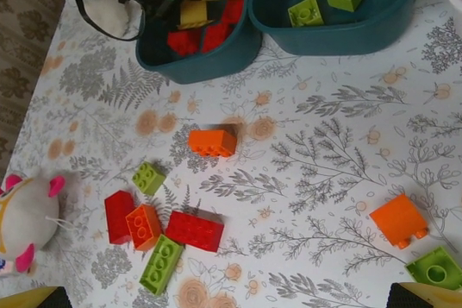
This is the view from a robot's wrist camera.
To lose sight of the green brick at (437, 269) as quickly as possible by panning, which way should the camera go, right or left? left
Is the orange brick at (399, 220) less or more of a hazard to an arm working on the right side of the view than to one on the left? more
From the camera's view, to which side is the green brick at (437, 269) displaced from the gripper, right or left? right
